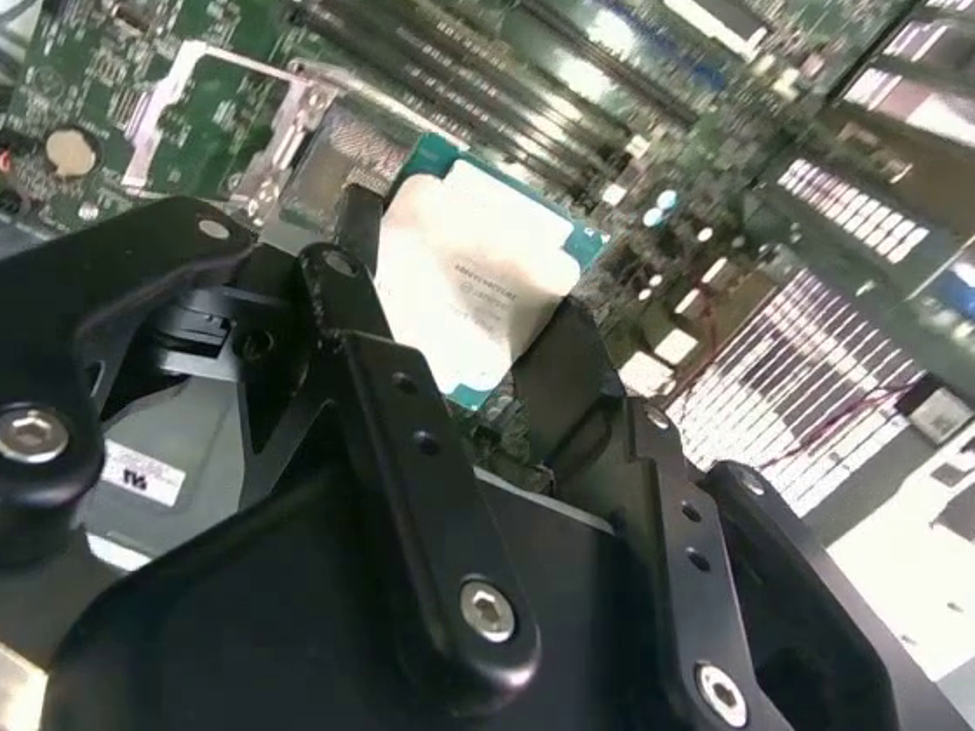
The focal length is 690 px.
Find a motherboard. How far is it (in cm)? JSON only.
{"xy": [246, 53], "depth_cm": 27.6}
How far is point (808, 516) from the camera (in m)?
0.22
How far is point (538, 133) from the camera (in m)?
0.29
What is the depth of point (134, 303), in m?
0.09
